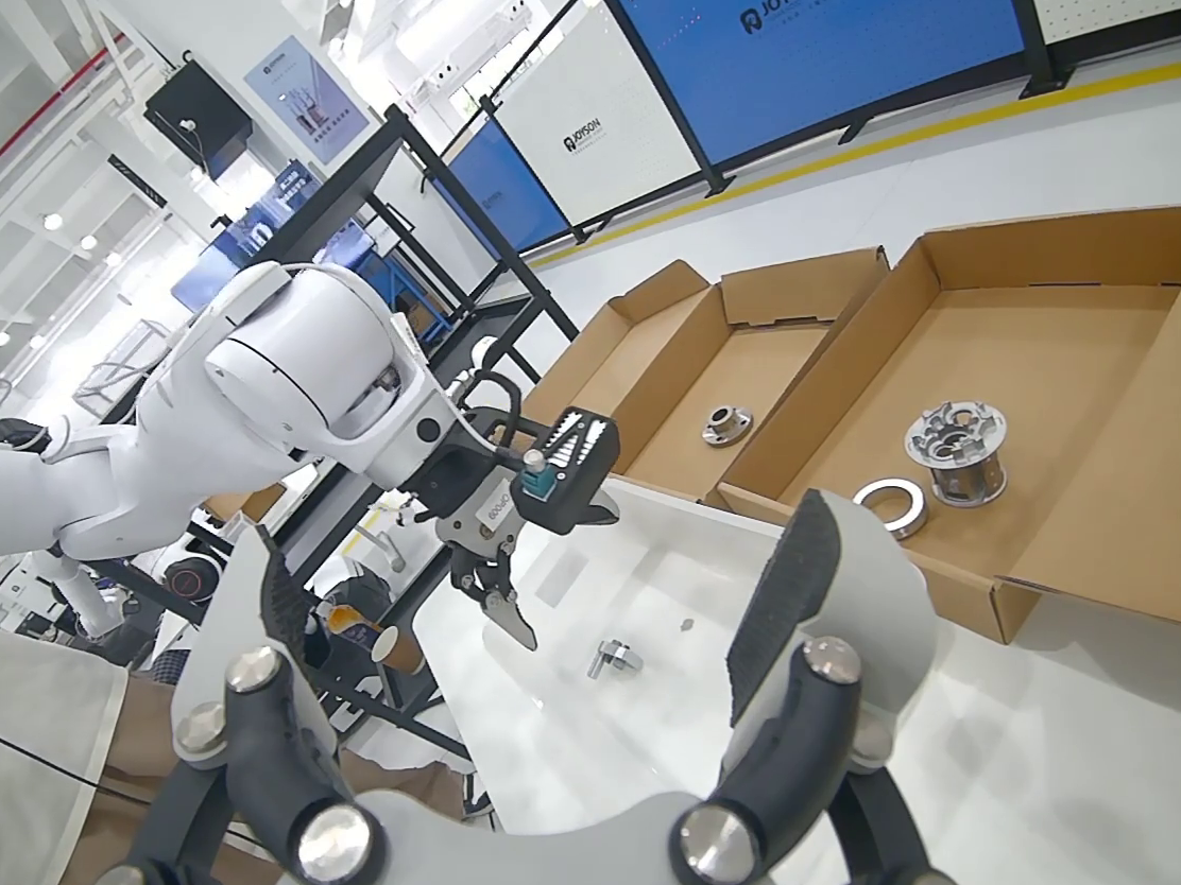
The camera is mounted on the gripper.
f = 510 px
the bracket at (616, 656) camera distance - 44.9 centimeters
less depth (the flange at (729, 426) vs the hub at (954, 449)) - The hub
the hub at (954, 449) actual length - 7.4 centimeters
